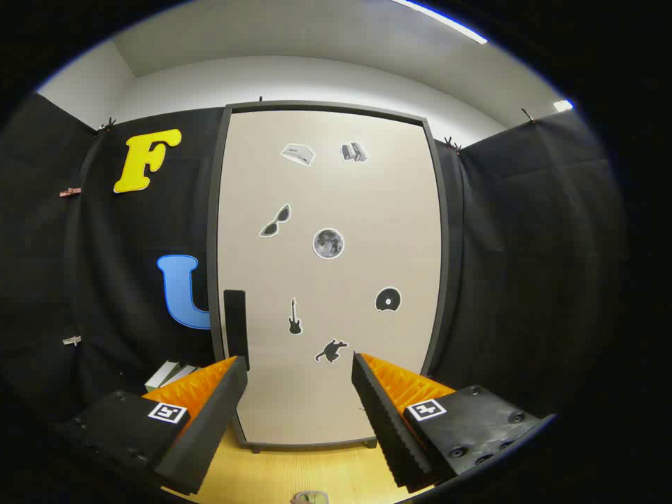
### distance camera the cabinet seen at <330, 281>
Report lengths in inches. Format: JSON
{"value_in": 12.6}

### Say whether point <386, 373> sits closer to the lens than the dark upright handle seen at <235, 325> does. Format: JSON
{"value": true}

### How far is the cabinet seen at <330, 281> to point <386, 373> (inches)? Format: JSON
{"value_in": 8.4}

### Distance of point <271, 237> from the lens (inches)? Format: JSON
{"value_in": 12.1}

### Looking at this photo, what's the depth of point <355, 138> (inches)? Format: JSON
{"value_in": 13.3}

### how far apart the dark upright handle seen at <235, 325> and point <271, 237>
Report lengths in inches. Format: JSON
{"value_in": 6.1}

### Taking 80 inches as the threshold, is point <472, 351> beyond it from the camera? Format: JSON
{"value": false}

